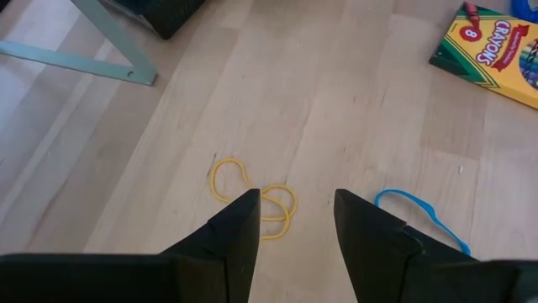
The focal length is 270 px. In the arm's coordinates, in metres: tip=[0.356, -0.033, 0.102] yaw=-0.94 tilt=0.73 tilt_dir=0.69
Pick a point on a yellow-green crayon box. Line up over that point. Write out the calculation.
Yellow-green crayon box: pixel (486, 54)
Where the gripper would land: (293, 231)
Error right in the picture ≈ 0.170 m
Error up in the picture ≈ 0.142 m
Picture right, in the arm's axes = (cos(yaw), sin(yaw)) = (cos(-0.94), sin(-0.94)) = (0.590, -0.808)
Picture up, in the arm's axes = (-sin(yaw), cos(yaw)) = (0.808, 0.590)
Move = error right * picture right + error up * picture up = 0.170 * (0.590, -0.808) + 0.142 * (0.808, 0.590) = (0.215, -0.054) m
Target = tip + move = (0.356, -0.033) + (0.215, -0.054) = (0.571, -0.087) m
Distance to move = sqrt(0.215^2 + (-0.054)^2) = 0.222 m
Lined up already (within 0.02 m)? 0.222 >= 0.02, so no
